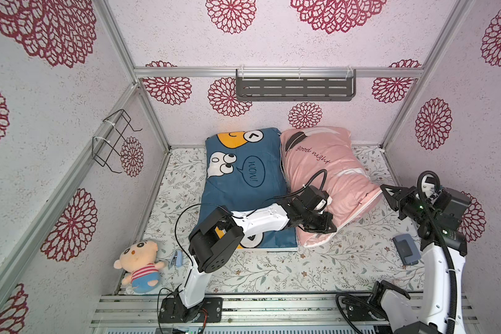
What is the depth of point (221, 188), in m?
0.983
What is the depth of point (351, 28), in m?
0.837
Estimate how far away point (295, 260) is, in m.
0.866
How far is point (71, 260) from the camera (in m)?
0.664
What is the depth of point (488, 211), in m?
0.706
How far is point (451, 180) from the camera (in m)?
0.847
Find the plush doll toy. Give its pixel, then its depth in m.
(139, 258), 0.780 m
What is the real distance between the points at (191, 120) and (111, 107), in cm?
36.2
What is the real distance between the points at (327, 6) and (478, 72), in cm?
53.0
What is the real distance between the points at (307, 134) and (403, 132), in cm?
48.1
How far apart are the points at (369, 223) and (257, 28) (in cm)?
87.6
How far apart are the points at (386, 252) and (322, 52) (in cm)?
81.3
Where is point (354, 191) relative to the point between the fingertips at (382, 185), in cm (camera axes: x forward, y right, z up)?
5.8, -6.5, -2.5
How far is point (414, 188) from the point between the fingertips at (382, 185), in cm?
11.0
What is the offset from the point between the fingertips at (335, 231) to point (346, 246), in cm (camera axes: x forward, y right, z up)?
7.3, 6.4, -7.8
